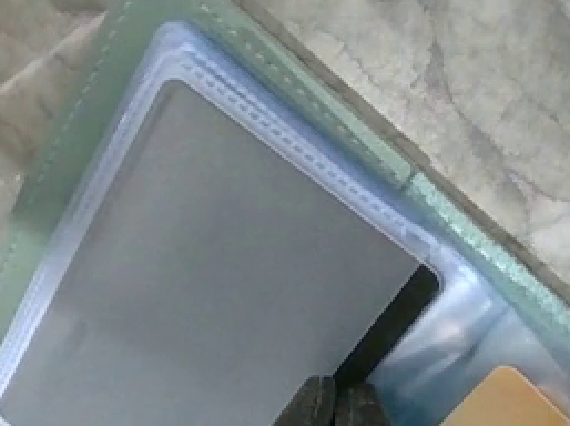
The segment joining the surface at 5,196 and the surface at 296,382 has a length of 8 cm.
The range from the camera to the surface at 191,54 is 15 cm.
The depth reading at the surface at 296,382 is 15 cm.
